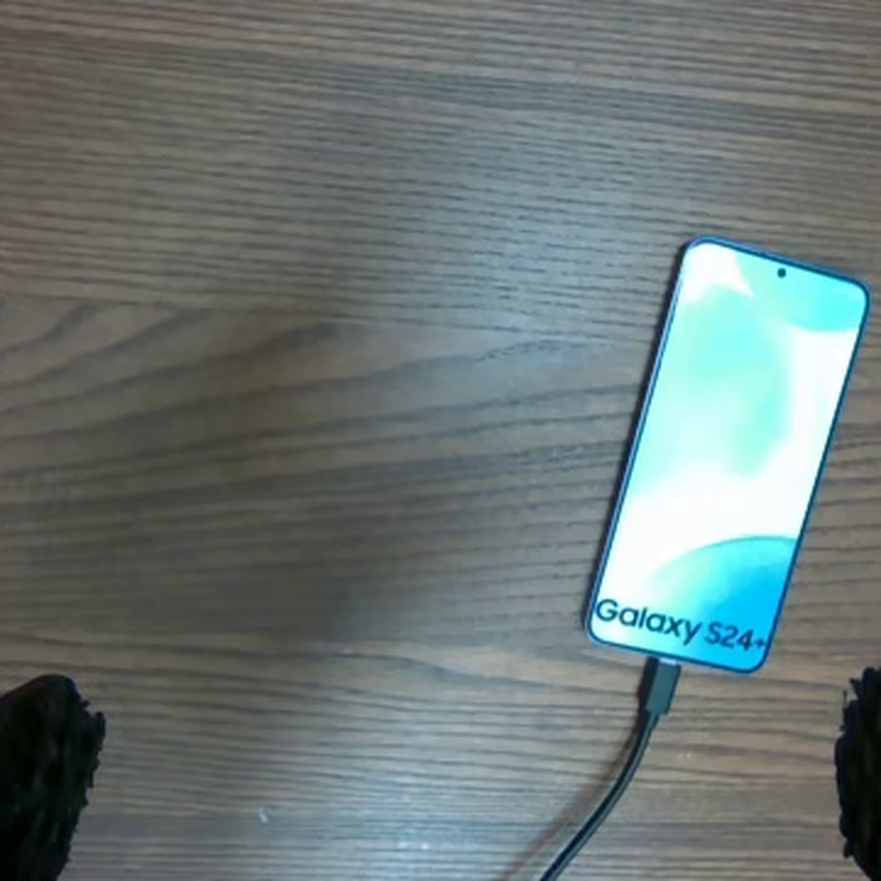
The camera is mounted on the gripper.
the phone at (764, 316) lateral side ... right
fingertips to the phone at (764, 316) along approach axis (metres) ... 0.218
